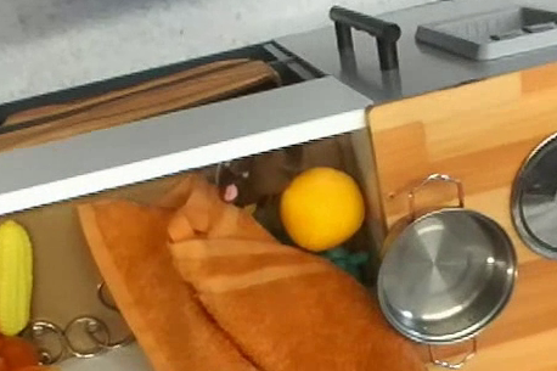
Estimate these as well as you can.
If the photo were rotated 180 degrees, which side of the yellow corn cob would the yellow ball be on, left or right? left
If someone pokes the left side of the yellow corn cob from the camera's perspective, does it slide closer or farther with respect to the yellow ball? closer
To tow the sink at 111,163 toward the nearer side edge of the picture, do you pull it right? no
